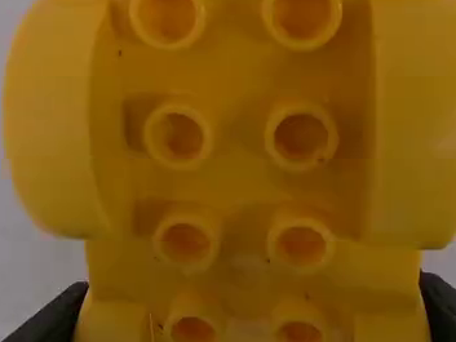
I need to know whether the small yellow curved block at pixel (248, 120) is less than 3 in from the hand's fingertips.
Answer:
Yes.
